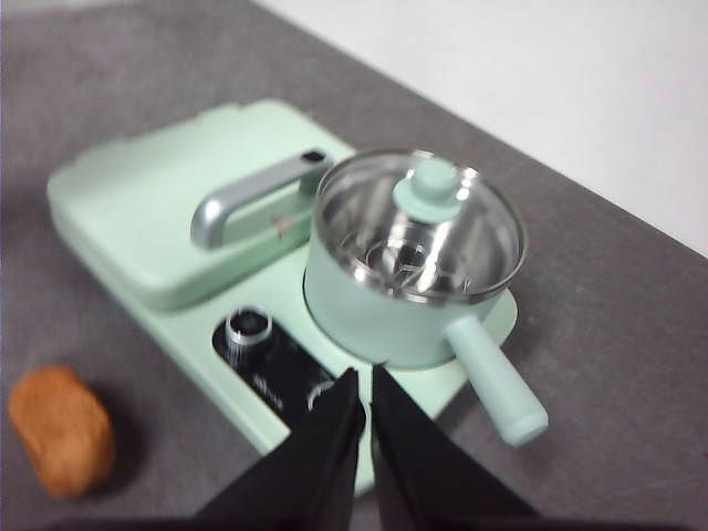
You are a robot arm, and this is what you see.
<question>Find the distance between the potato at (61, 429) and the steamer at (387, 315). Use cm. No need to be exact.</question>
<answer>~22 centimetres</answer>
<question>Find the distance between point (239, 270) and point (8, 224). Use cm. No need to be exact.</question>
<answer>~25 centimetres</answer>
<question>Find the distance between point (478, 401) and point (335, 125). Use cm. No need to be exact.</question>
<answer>~43 centimetres</answer>
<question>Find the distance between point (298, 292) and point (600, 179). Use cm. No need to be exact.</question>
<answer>~50 centimetres</answer>
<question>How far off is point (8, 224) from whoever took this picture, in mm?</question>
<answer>Its depth is about 471 millimetres.</answer>
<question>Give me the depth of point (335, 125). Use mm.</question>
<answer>Approximately 699 millimetres.</answer>
